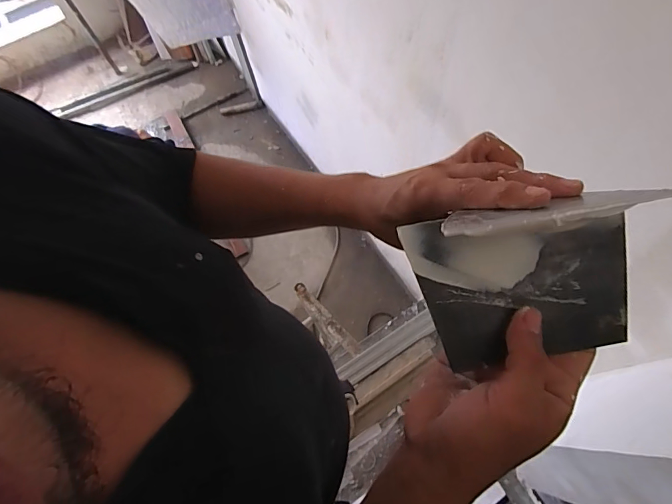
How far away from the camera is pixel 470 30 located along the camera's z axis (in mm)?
1148

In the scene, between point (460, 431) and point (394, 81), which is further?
point (394, 81)

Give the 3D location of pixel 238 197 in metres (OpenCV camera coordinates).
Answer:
(-0.094, -0.053, 0.401)

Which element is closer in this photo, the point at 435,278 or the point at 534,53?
the point at 435,278

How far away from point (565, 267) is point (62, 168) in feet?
1.15

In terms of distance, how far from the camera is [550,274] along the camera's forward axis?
0.26 m

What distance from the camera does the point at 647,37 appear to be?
37.30 inches

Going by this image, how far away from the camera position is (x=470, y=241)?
253mm

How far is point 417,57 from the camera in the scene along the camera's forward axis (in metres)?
1.30

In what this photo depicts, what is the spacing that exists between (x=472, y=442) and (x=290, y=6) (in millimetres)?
2019

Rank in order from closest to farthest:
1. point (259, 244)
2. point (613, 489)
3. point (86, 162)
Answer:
point (86, 162)
point (613, 489)
point (259, 244)

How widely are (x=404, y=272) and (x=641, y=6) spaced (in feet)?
6.43

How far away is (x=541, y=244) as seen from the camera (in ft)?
0.84

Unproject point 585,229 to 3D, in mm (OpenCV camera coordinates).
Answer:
(163, -15, 259)

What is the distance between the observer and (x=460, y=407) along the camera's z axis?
242mm

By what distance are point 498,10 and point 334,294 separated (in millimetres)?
1911

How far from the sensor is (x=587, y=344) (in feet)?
0.83

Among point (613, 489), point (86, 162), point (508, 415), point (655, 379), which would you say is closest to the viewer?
point (508, 415)

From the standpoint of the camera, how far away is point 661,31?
927 millimetres

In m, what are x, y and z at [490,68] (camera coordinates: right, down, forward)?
(0.459, -0.539, 1.183)

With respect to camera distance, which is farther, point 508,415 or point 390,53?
point 390,53

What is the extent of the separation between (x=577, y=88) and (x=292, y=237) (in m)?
2.06

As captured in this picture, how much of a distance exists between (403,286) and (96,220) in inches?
98.07
